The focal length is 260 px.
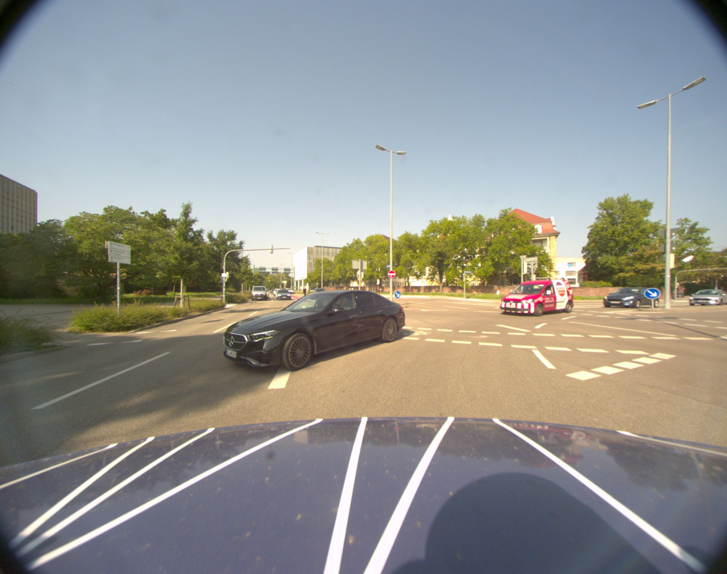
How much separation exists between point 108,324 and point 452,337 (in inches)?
483

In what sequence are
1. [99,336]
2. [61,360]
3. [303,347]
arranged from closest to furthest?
[303,347] → [61,360] → [99,336]

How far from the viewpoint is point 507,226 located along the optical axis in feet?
177

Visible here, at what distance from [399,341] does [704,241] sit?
72.5 meters

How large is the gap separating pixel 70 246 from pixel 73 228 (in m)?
1.39

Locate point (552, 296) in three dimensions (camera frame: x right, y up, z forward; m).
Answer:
(9.13, -0.30, 12.45)

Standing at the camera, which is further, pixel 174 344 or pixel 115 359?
pixel 174 344

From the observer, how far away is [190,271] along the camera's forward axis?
48.8ft

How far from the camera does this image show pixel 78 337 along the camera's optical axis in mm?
8850

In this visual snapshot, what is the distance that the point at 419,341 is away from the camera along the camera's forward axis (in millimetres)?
7715

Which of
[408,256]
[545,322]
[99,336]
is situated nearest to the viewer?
[99,336]

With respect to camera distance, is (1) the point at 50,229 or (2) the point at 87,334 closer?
(2) the point at 87,334

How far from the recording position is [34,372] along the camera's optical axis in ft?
17.7

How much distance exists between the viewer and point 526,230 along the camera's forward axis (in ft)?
167

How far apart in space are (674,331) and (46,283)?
41.0 m

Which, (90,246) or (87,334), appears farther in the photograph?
(90,246)

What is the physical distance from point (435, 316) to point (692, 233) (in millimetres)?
67465

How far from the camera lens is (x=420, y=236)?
2648 inches

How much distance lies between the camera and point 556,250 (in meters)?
61.9

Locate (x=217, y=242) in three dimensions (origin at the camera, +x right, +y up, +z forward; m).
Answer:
(-41.01, 13.31, 71.20)

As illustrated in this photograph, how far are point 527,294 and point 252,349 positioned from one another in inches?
581

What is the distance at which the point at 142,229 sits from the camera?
66.7 feet

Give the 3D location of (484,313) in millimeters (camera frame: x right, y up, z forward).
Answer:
(6788, -1327, 14497)
